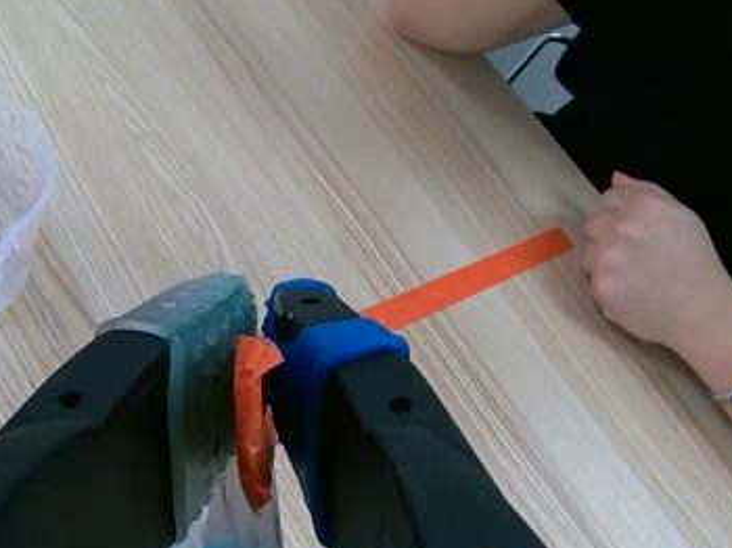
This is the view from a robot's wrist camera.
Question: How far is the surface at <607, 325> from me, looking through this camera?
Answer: Depth: 559 mm.

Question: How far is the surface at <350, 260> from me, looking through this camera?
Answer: Depth: 504 mm.

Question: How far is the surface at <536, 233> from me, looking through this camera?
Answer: Depth: 582 mm.

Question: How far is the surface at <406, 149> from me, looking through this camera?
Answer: Depth: 577 mm.

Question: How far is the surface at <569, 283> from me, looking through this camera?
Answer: Depth: 566 mm.

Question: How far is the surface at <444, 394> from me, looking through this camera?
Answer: Depth: 477 mm.

